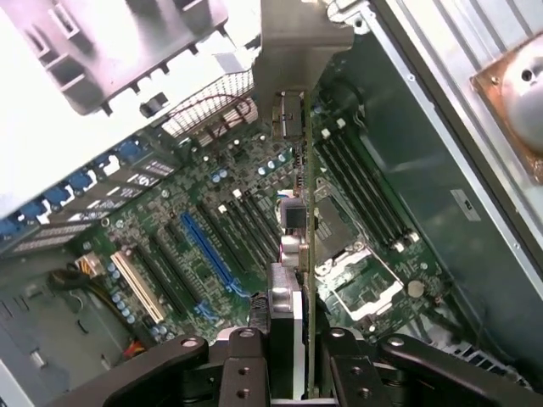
Along the camera's viewing axis, the processor socket near (356, 271) is 0.369 m out.
The distance of the gpu near (308, 212) from the processor socket near (356, 271) is about 0.266 m.
Of the gpu near (308, 212) and the spot at pixel (422, 27), the more distant from the viewpoint is the spot at pixel (422, 27).
